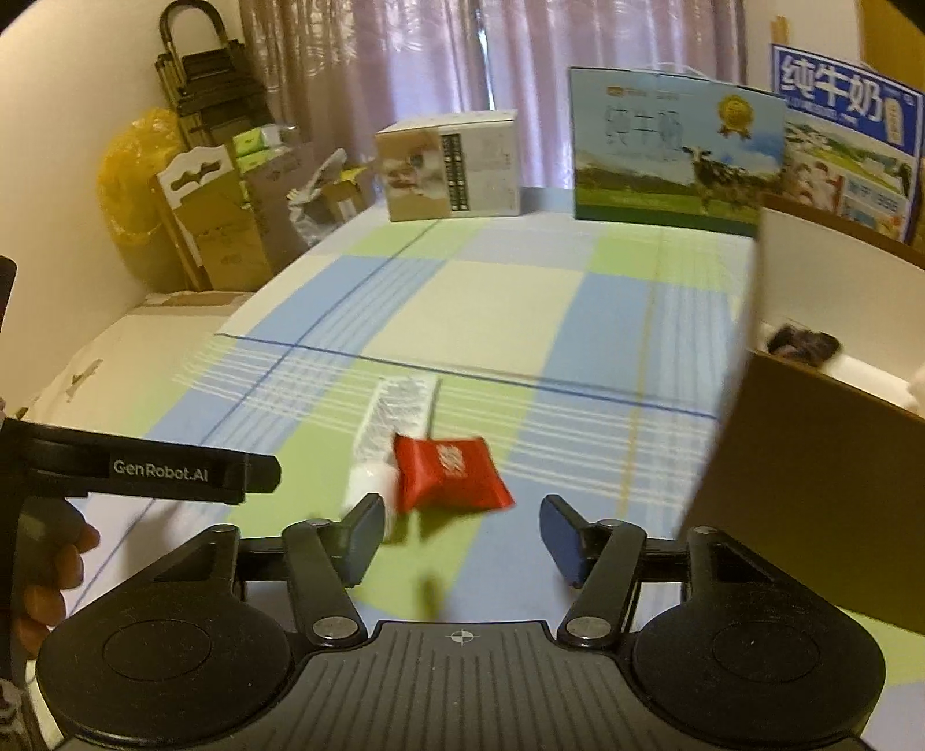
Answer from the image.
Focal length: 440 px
Question: Planning a pinch grasp: is the red packet narrower than the 6 centimetres finger gap? Reply YES or NO.
Answer: YES

Question: Could you work out the distance between the brown box located at column 814, row 475 and the red packet located at column 441, row 473? A rough figure will do.
Answer: roughly 16 centimetres

Question: I'm trying to figure out if the yellow bag or the red packet is closer to the camera. Which?
Answer: The closer one is the red packet.

